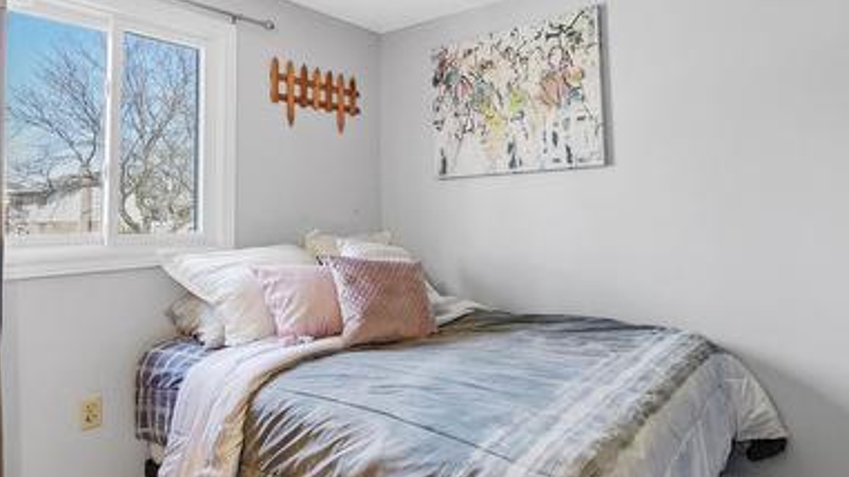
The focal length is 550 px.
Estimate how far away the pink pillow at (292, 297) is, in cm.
213.9
